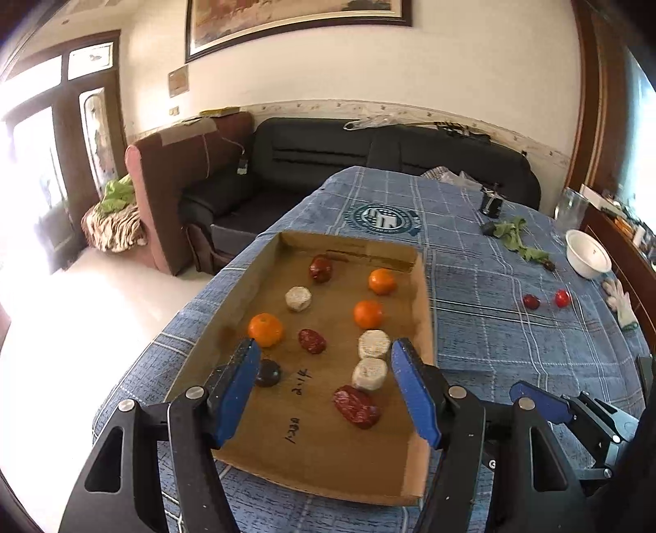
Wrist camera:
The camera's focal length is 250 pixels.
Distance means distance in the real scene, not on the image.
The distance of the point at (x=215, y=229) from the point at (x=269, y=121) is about 87.4 cm.
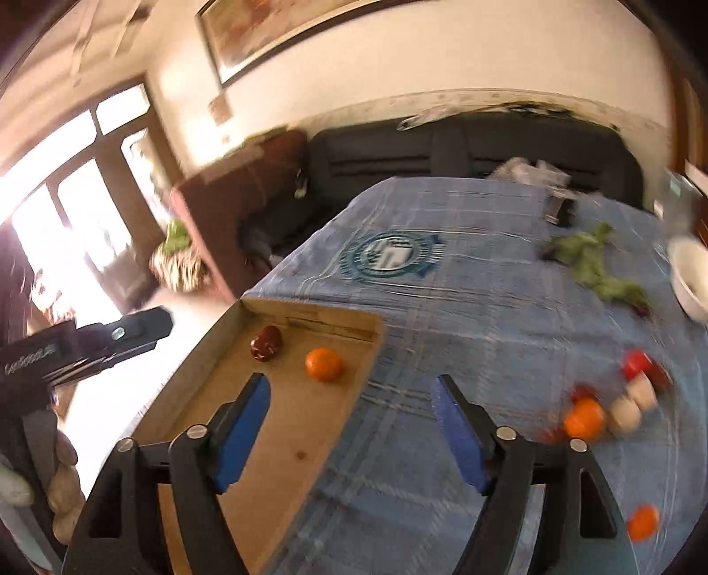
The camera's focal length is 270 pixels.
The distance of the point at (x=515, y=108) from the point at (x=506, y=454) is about 144.7 cm.
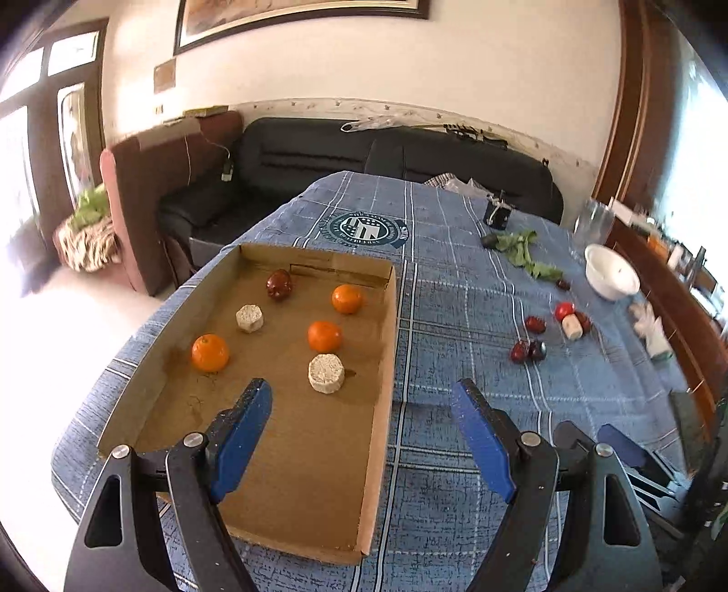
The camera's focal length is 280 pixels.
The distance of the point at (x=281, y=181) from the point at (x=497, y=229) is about 121.8 cm.
